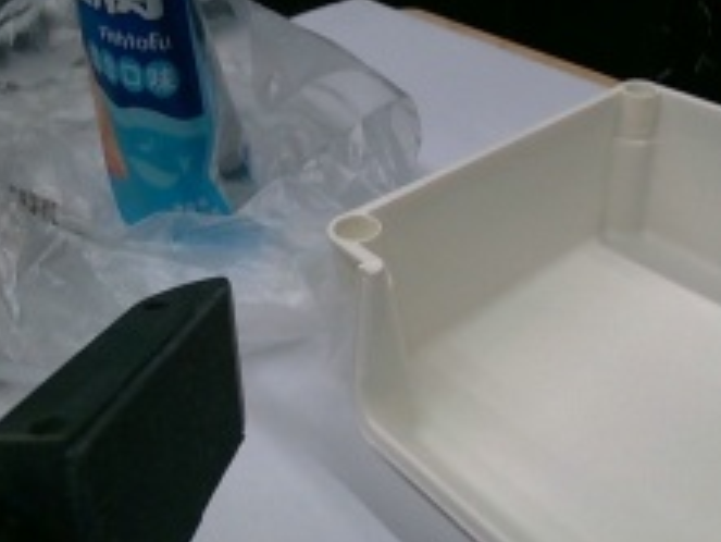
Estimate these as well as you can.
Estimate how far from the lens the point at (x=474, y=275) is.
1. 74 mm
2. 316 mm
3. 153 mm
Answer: 2. 316 mm
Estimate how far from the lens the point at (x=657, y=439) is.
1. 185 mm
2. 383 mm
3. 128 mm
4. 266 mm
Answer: 4. 266 mm
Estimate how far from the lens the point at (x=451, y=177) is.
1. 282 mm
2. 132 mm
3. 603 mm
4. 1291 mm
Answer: 1. 282 mm
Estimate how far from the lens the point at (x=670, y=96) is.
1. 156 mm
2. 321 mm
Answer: 2. 321 mm
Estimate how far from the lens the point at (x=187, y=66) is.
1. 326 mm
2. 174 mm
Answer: 1. 326 mm
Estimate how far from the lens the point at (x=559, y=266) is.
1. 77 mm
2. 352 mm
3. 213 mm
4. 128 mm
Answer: 2. 352 mm
